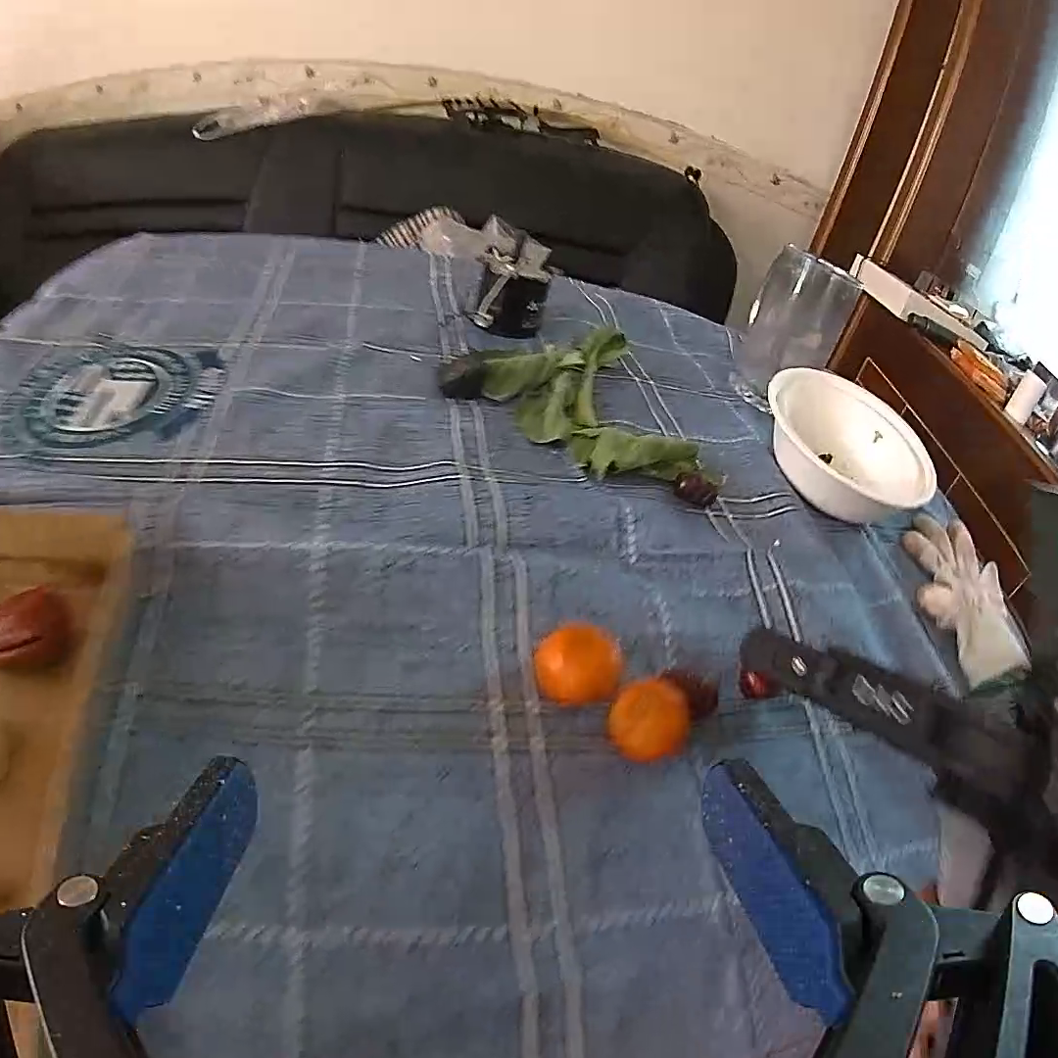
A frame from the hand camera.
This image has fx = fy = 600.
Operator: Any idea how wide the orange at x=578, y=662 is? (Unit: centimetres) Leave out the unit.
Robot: 3.4
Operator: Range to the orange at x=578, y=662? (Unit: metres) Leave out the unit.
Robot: 0.225
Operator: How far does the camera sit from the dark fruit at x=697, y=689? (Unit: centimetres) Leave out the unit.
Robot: 23.6
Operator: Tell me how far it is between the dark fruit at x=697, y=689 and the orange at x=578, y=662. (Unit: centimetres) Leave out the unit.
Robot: 5.6
